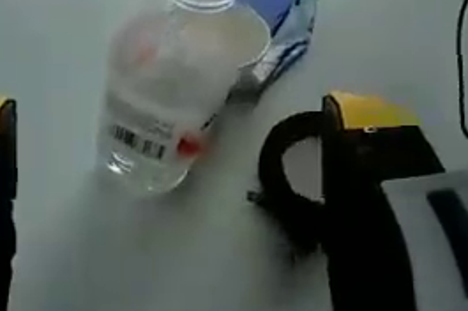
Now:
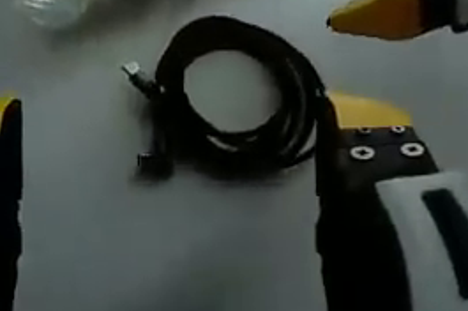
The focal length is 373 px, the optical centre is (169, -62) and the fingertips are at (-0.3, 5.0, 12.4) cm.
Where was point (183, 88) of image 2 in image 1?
[285, 174]
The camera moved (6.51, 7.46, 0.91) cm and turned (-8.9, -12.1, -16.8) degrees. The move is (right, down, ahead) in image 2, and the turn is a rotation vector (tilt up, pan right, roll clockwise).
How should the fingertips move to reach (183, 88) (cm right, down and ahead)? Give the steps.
In image 1: (285, 174)
Lens distortion: too large to triangulate
Depth ≈ 18.6 cm
Right of the camera ≈ 0.7 cm
Down from the camera ≈ 7.9 cm
Offset = (right, down, depth) − fingertips = (0.7, 7.9, 18.6) − (-0.3, 5.0, 12.4) = (1.0, 2.9, 6.2) cm
Would the fingertips close on that exact spot? no
